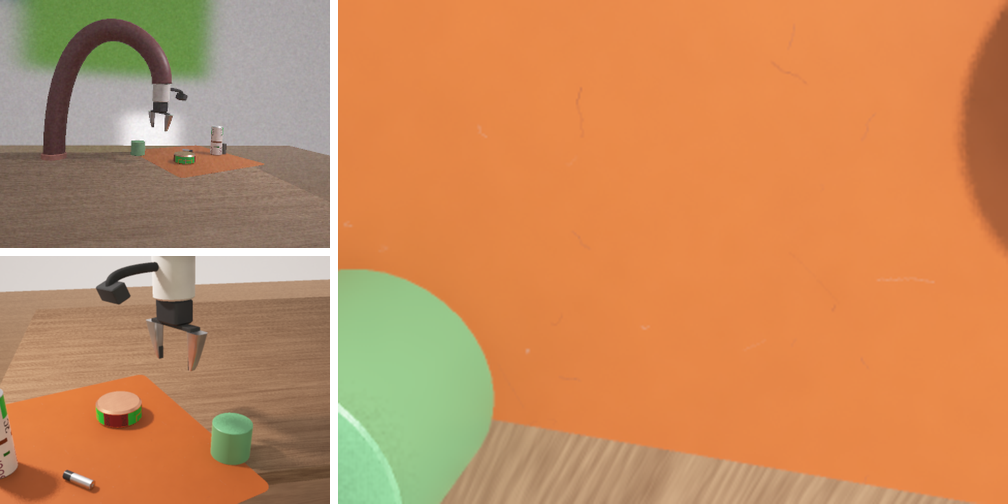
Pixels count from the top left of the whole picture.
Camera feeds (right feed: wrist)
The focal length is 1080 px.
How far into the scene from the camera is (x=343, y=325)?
0.25 meters

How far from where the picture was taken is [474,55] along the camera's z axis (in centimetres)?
25.6

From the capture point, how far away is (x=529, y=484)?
0.956ft

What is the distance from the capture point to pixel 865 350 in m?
0.26

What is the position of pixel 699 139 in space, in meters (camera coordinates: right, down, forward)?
(0.006, -0.026, 0.252)

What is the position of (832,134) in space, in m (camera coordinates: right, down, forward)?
(0.036, -0.027, 0.246)

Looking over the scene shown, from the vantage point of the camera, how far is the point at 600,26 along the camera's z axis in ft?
0.81

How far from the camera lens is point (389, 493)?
0.23 metres

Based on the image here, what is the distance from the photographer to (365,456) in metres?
0.23

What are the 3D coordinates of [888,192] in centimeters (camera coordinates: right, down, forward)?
(5.0, -1.4, 24.8)

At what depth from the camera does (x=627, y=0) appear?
0.24 metres

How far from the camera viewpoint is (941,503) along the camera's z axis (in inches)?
10.66
